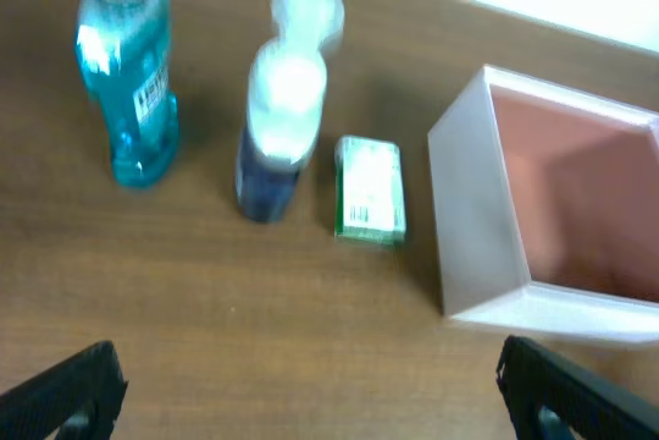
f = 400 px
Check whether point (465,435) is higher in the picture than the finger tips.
no
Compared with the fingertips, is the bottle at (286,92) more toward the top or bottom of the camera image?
top
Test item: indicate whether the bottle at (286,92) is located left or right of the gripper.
left
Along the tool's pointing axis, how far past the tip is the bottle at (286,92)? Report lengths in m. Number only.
0.150
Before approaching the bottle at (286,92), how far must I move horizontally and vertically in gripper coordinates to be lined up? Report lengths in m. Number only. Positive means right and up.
(-0.016, 0.041)
